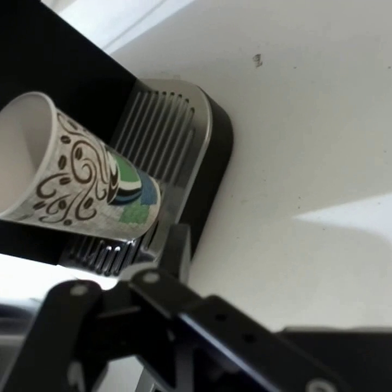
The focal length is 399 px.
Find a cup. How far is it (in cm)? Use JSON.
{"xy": [87, 173], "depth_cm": 25.5}
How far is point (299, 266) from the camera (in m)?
0.287
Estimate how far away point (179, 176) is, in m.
0.325
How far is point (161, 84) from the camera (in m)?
0.373
